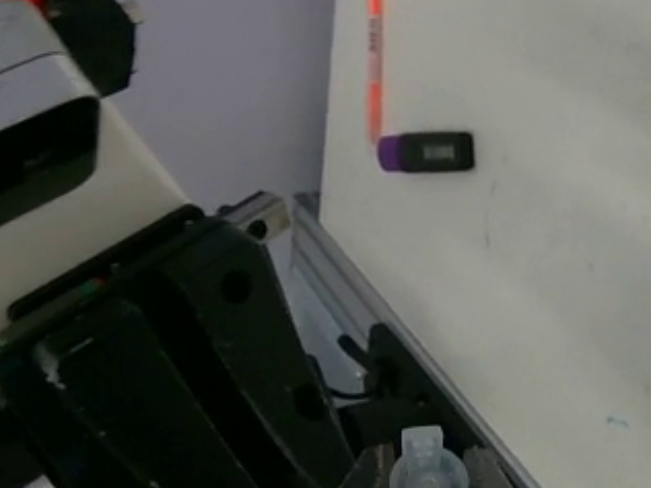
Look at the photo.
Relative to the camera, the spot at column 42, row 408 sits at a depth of 0.179 m.
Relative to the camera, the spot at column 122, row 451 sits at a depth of 0.174 m.
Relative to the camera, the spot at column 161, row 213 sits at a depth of 0.198 m.
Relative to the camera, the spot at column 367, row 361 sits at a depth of 0.641 m.
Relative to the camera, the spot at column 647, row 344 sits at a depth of 0.366 m.
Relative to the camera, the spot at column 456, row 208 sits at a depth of 0.521 m.
